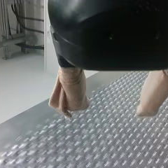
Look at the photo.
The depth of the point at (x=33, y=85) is 70.8 inches.
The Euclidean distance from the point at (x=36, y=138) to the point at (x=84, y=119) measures 3.7 inches.
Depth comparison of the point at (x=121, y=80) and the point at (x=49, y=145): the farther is the point at (x=121, y=80).
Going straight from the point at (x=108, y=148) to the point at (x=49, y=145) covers 3.7 inches.
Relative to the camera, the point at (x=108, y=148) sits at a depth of 13.6 inches.
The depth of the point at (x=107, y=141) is 14.2 inches.
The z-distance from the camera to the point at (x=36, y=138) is 13.9 inches.
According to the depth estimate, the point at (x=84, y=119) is 15.9 inches from the camera.
